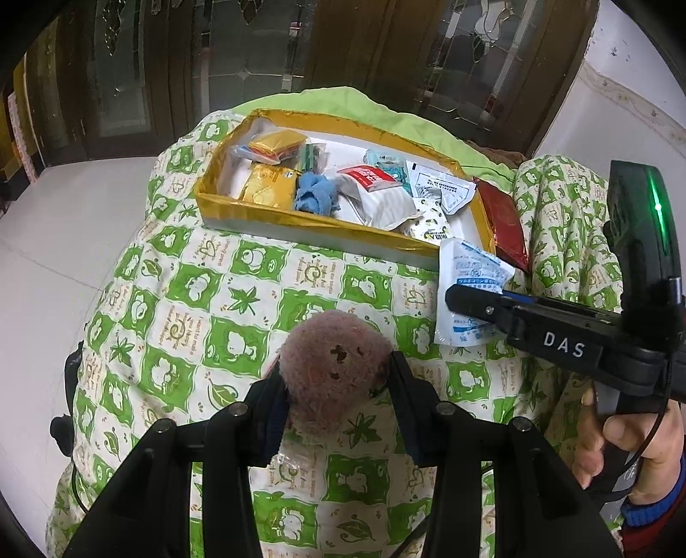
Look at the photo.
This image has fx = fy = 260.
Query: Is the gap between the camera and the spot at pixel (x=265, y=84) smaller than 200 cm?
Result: yes
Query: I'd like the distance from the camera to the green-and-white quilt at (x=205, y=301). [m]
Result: 0.186
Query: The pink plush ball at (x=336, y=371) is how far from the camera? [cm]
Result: 9.7
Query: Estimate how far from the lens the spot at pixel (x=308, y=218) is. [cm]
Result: 19.9
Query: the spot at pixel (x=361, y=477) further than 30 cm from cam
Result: no
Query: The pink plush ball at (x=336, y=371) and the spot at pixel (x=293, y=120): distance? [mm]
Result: 331
